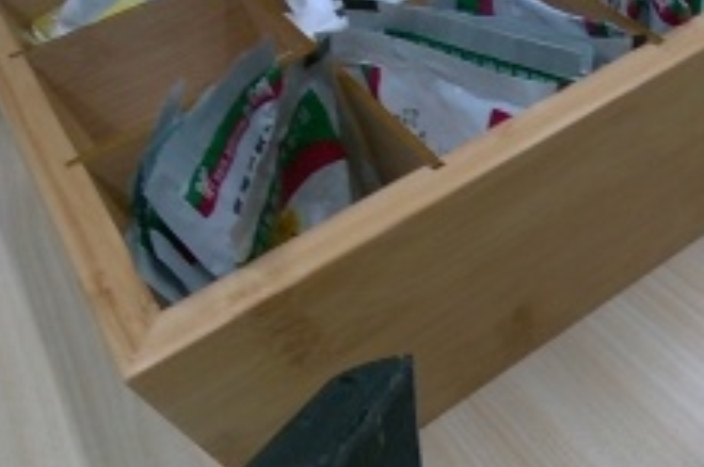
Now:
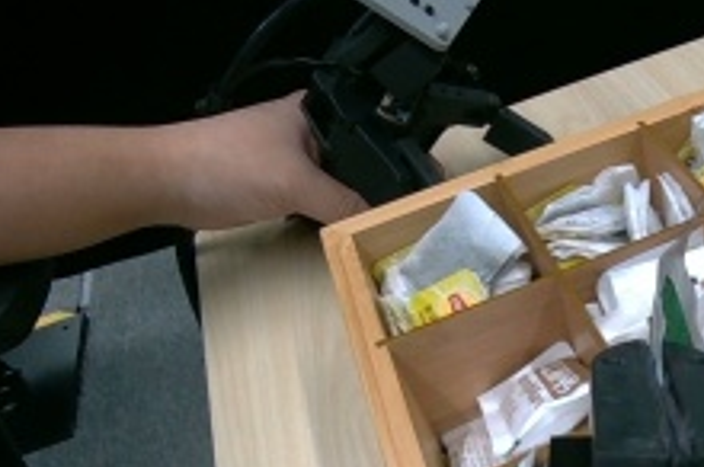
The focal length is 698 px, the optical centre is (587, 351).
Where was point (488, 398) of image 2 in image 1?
hidden
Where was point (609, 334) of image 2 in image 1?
[300, 32]
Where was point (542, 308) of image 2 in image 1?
[224, 18]
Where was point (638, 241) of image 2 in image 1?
out of view
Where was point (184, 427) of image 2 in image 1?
out of view
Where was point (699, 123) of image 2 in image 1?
out of view
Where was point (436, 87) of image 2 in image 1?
out of view
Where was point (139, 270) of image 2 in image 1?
out of view
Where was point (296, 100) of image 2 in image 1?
out of view
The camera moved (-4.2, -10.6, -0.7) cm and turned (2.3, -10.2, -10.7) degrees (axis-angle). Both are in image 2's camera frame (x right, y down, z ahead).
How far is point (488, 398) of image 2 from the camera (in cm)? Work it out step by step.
Same point in image 1: hidden, so can't triangulate
Estimated depth ≈ 28.5 cm
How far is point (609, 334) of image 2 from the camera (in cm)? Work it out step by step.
Same point in image 1: (300, 32)
Lens distortion: small
Without the rotation = (300, 32) rotated by (-2.3, 10.2, 10.7) degrees = (496, 46)
Parallax in y = 46 - 334 = -288 px
Pixels from centre = 46 - 351 = -305 px
Depth = (focal length × move down - pixels from centre × move ahead) / parallax = (698 × (-10.6) - (-305) × (-0.7)) / (-288) = (-7398.8 - 213.5) / (-288) = -7612.3 / (-288) = 26.4 cm
